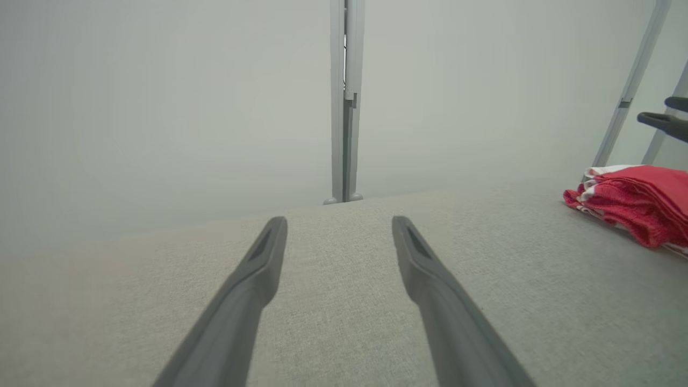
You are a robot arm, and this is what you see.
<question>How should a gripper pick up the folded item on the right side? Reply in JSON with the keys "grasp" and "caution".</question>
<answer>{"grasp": "pinch the folded layers together from the side", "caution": "lift slowly so it does not unfold"}</answer>
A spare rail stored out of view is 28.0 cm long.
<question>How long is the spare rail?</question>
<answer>The spare rail is 28.0 cm long.</answer>
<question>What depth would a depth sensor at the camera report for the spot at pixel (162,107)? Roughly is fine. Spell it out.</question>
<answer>Fifty centimetres.</answer>
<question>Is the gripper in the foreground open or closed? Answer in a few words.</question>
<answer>It is open.</answer>
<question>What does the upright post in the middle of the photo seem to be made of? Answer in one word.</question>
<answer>Metal</answer>
